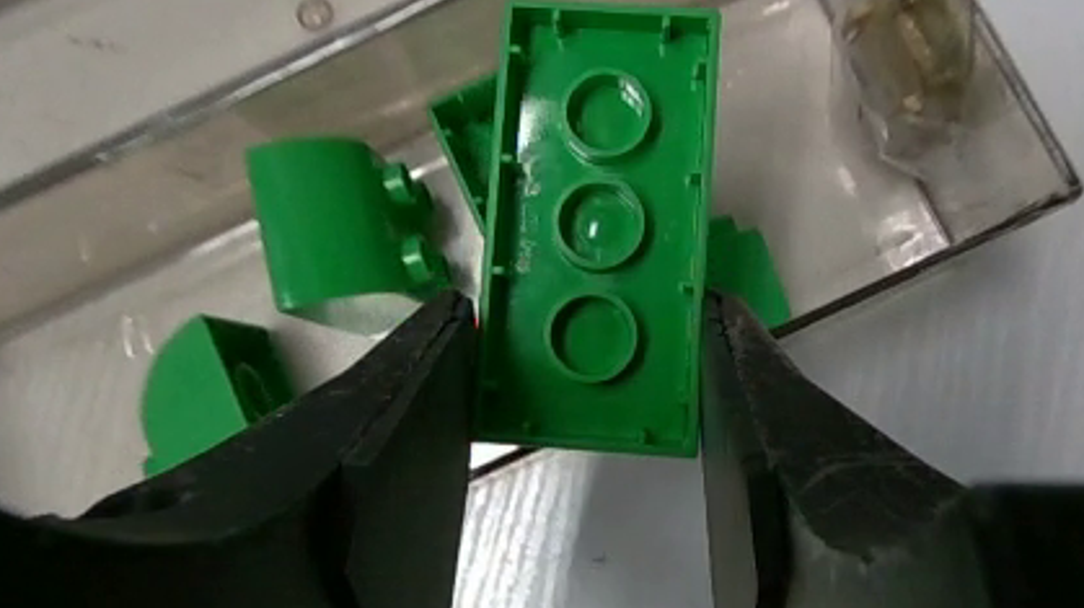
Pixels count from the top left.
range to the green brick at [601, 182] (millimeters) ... 145
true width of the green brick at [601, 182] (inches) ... 1.2
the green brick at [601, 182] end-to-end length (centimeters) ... 6.3
